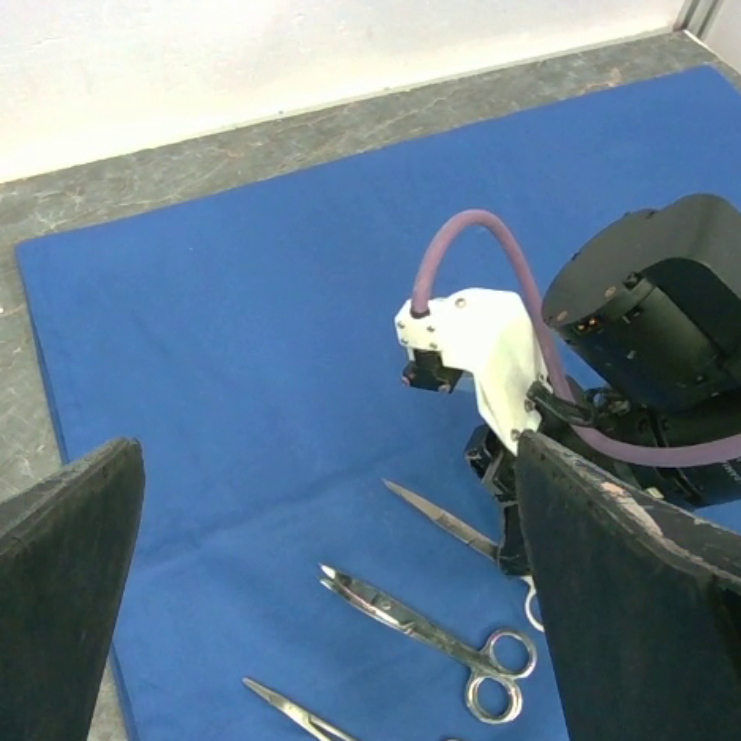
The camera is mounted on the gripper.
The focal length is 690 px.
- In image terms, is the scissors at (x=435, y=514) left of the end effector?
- No
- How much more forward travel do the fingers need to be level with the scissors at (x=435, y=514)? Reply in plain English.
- Looking down the gripper's axis, the fingertips are behind the scissors at (x=435, y=514) by 12.6 centimeters.
